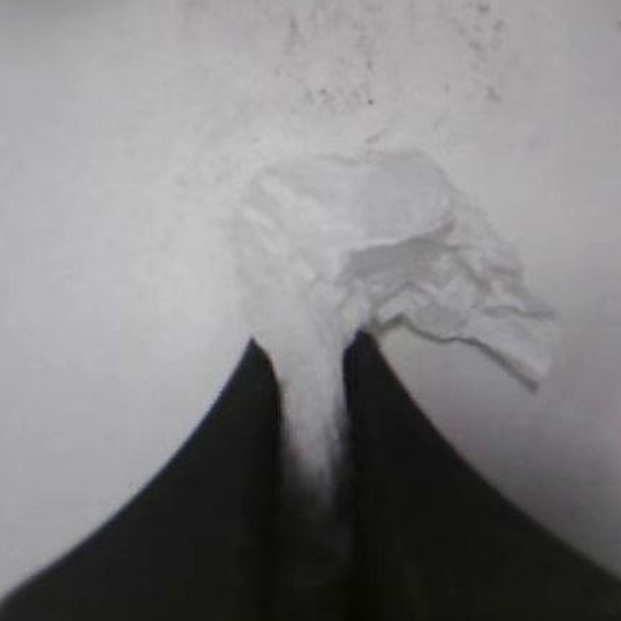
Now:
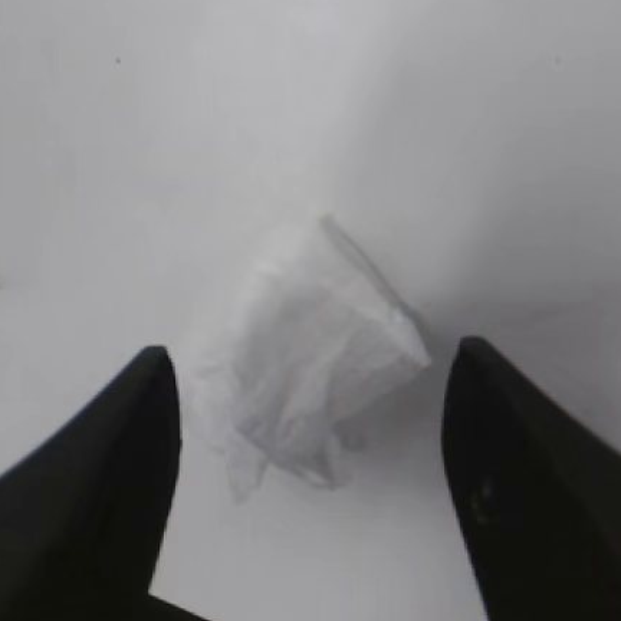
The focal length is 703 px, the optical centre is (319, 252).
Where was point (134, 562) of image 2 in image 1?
on the gripper
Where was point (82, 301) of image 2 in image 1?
out of view
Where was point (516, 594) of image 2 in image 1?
on the gripper
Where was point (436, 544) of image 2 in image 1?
out of view
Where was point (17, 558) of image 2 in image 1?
on the gripper
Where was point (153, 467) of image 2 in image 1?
on the gripper
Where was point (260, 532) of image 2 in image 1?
out of view
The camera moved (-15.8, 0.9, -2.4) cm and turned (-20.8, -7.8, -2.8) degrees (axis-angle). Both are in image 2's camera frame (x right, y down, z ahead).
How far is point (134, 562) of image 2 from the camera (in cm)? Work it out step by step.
In image 1: it moves with the camera, so can't triangulate
Estimated depth ≈ 9.5 cm
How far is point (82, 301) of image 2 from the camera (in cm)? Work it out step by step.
In image 1: out of view, so can't triangulate
Estimated depth ≈ 19.2 cm
